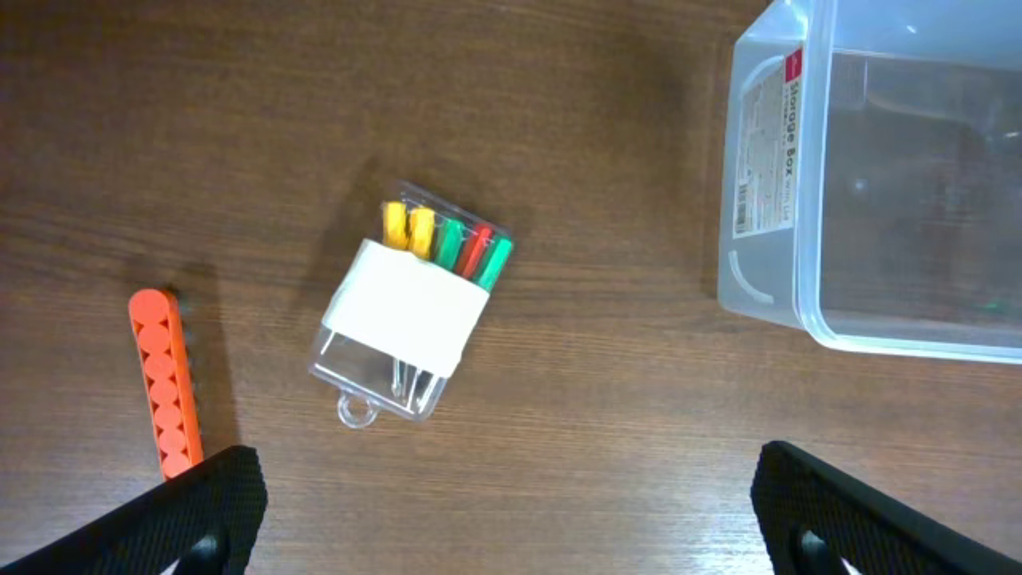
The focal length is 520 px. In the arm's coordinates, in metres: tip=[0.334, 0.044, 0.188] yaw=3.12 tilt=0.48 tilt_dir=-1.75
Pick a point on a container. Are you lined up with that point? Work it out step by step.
Container: at (409, 301)
Where the gripper would land: (482, 354)
Gap right in the image ≈ -0.037 m
Gap up in the image ≈ 0.030 m
Image right, in the arm's axes = (cos(yaw), sin(yaw)) = (cos(3.12), sin(3.12)) = (-1.000, 0.022)
Image up, in the arm's axes = (-sin(yaw), cos(yaw)) = (-0.022, -1.000)
Move = gap right · image right + gap up · image up = -0.037 · (-1.000, 0.022) + 0.030 · (-0.022, -1.000) = (0.036, -0.031) m
Goal = tip + move = (0.334, 0.044) + (0.036, -0.031) = (0.370, 0.013) m
Length of the move = √(0.036² + (-0.031)²) = 0.048 m
Lined up (within 0.02 m)? 0.048 ≥ 0.02, so no
